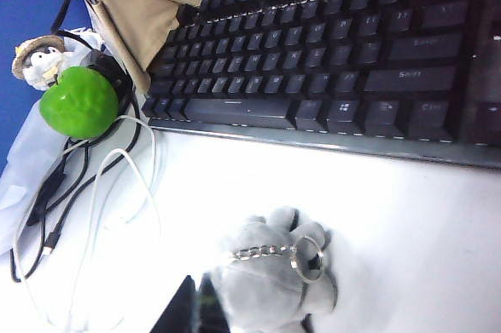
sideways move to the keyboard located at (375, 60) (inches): right 3.4
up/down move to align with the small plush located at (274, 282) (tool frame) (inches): down 3.5
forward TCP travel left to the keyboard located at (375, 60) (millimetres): 150
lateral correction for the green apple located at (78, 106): left
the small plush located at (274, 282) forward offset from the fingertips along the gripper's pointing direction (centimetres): 6.5
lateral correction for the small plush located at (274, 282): right
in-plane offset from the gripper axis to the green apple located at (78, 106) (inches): left 6.3, down 4.5
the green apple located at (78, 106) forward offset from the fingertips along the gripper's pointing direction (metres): 0.297
